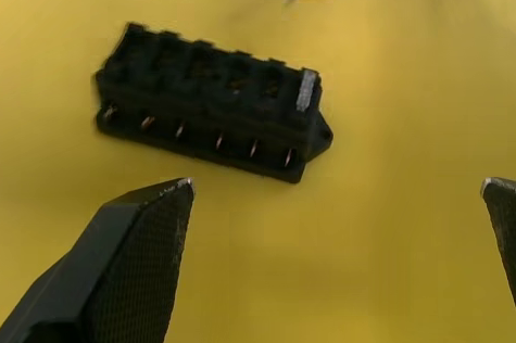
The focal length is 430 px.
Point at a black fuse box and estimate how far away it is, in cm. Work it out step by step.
Position in the image: (191, 99)
Edges: (97, 72), (332, 133)
Size in the image = sqrt((332 - 97)^2 + (133 - 72)^2) = 243 px
True size: about 10.1 cm
Depth = focal length * true size / size in the image = 430 * 10.1 / 243 = 17.9 cm
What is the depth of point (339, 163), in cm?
19.8
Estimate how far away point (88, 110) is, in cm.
18.7
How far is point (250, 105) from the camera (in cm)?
16.7
